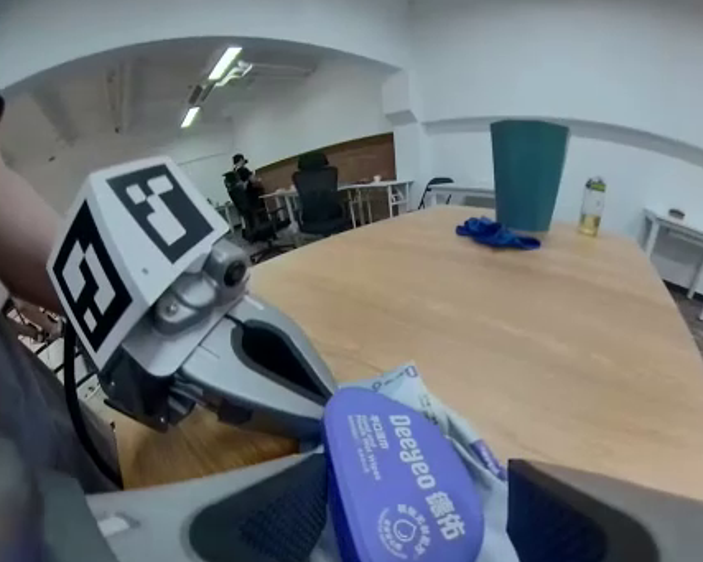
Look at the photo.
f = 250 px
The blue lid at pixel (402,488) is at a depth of 75 millimeters.
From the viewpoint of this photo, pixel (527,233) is 560 millimeters away.
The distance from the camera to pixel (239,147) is 5954 millimeters.
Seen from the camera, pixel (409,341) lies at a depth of 246 millimeters.
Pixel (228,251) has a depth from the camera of 151 millimeters.
